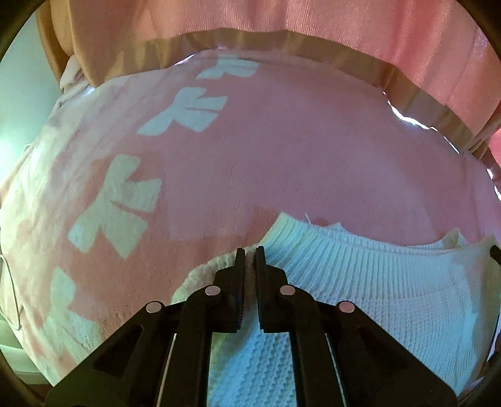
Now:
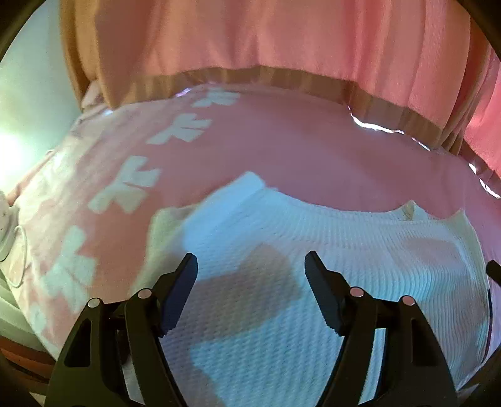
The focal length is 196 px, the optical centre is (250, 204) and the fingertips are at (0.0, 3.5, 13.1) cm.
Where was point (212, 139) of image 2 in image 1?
[229, 128]
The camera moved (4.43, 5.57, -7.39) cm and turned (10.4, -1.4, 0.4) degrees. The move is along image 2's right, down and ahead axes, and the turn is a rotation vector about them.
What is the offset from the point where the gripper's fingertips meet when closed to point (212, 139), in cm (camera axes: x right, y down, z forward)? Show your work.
Match in image 1: (229, 128)
Lens distortion: small
With the camera's turn undone = (229, 128) rotated by (-10.4, 1.4, -0.4) degrees = (234, 167)
Parallax in y = 167 - 139 = 28 px
Pixels from centre = 167 - 204 = -37 px
Depth = (focal length · move down - pixels from centre · move ahead) / parallax = (196 · 5.57 - (-37) · (-7.39)) / 28 = (1091.72 - 273.43) / 28 = 818.29 / 28 = 29.2 cm
Right of the camera ≈ -6.0 cm
Down from the camera ≈ -10.2 cm
From the fingertips = (right, down, depth) - fingertips = (-6.0, -10.2, 29.2) - (0.0, 3.5, 13.1) = (-6.0, -13.7, 16.1) cm
Between the fingers? no
